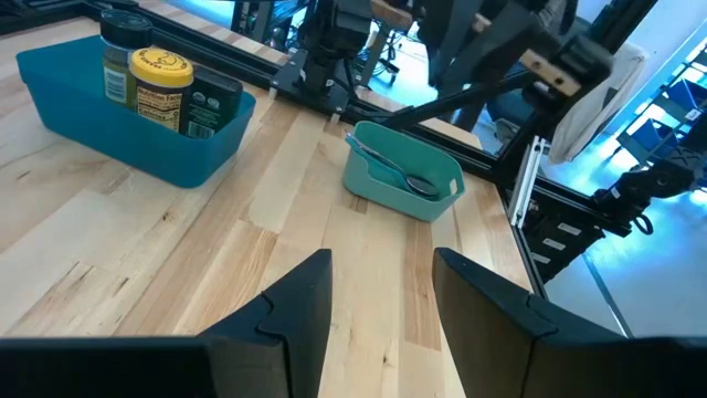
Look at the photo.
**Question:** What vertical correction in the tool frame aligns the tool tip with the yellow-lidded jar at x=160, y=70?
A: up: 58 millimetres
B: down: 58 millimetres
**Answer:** A

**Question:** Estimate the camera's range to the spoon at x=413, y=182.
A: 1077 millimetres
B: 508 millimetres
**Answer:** B

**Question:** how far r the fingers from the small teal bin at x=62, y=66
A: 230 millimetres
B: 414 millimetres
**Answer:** B

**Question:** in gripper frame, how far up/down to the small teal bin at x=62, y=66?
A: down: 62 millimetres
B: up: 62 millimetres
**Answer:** B

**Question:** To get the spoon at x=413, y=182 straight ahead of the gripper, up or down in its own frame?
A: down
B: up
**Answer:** A

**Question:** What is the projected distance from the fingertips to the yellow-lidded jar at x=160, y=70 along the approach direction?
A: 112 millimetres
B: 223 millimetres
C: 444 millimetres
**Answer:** B

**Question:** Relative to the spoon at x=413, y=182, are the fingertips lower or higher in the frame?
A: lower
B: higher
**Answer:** A

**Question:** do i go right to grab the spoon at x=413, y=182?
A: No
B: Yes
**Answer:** B

